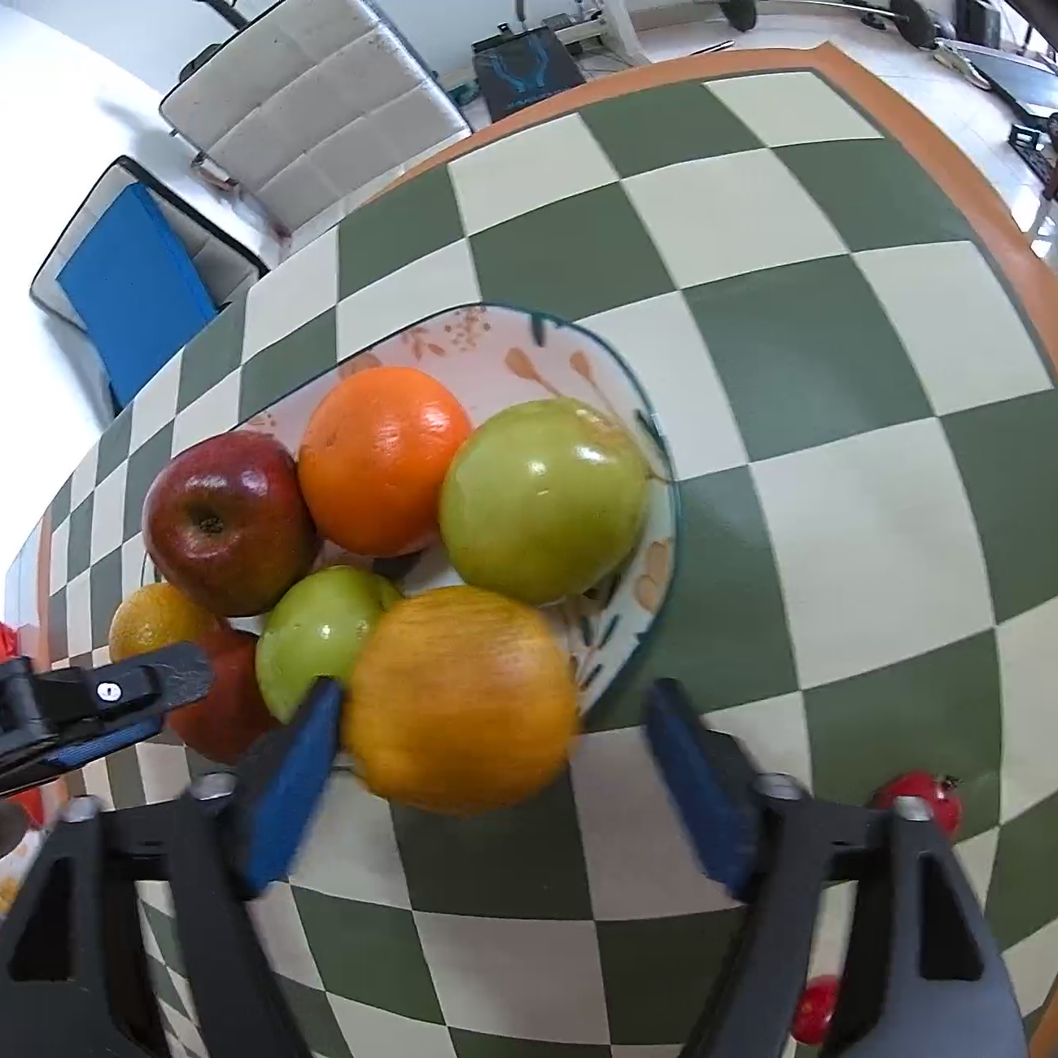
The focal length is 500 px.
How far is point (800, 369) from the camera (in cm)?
14.3
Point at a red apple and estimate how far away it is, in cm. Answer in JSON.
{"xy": [228, 523], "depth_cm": 13.6}
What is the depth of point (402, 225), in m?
0.23
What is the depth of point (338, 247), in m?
0.25
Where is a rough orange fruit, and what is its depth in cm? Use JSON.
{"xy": [377, 449], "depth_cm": 14.1}
